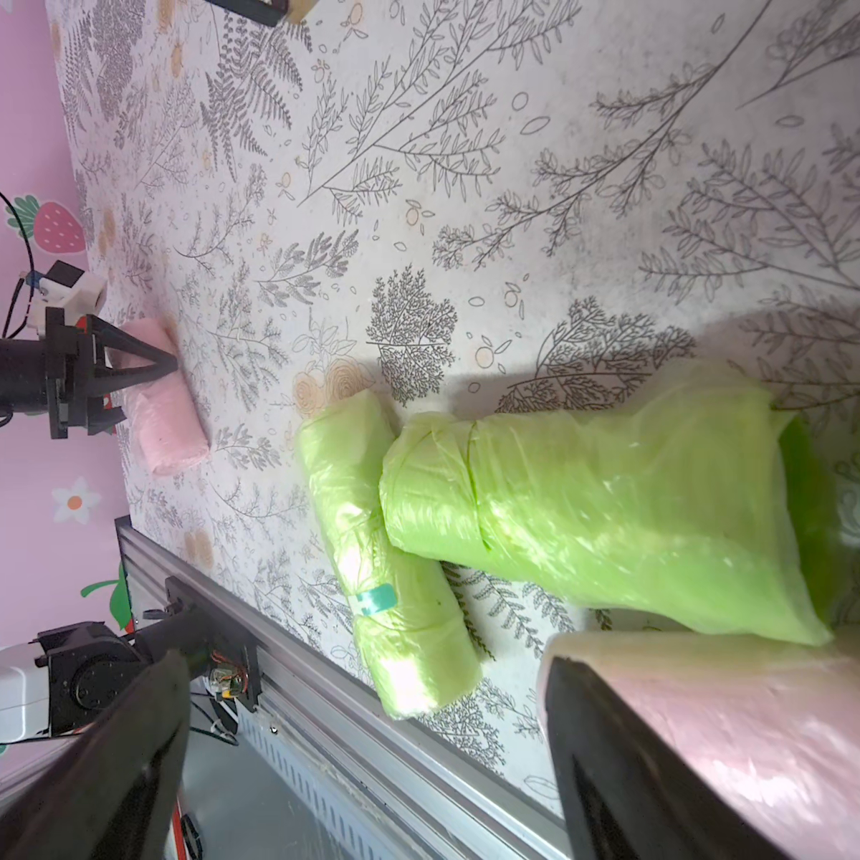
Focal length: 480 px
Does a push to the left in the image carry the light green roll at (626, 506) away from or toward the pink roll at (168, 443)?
Toward
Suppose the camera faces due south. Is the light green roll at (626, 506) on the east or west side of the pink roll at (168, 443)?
West
